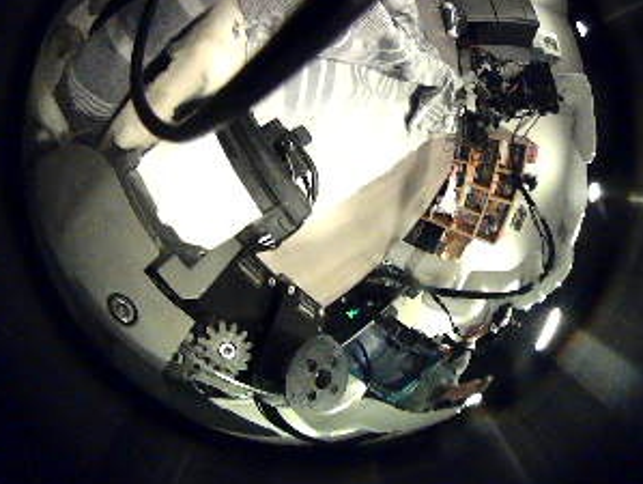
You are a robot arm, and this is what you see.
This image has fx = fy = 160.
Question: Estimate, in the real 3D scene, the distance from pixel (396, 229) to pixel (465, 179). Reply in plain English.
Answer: The vector from pixel (396, 229) to pixel (465, 179) has a length of 218.5 centimetres.

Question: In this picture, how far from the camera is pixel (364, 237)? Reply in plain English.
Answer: Pixel (364, 237) is at a depth of 33.3 centimetres.

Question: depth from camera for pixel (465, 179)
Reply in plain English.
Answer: The picture puts pixel (465, 179) at a depth of 165.4 centimetres.

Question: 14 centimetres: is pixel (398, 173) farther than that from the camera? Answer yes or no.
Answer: yes

